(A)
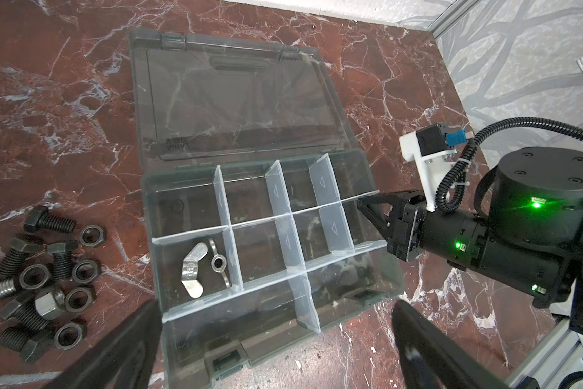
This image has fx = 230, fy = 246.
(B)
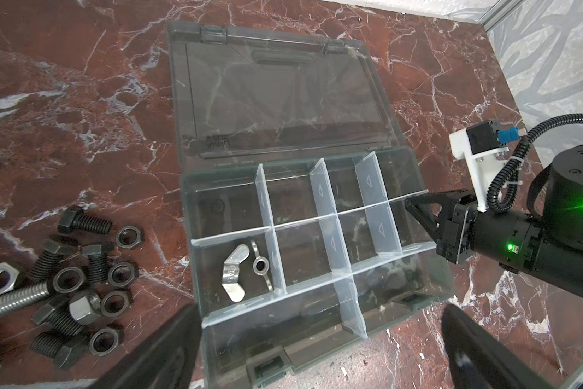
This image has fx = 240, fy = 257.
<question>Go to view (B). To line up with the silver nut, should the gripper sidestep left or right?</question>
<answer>left</answer>
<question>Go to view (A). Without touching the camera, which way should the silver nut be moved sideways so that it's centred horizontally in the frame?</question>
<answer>right</answer>
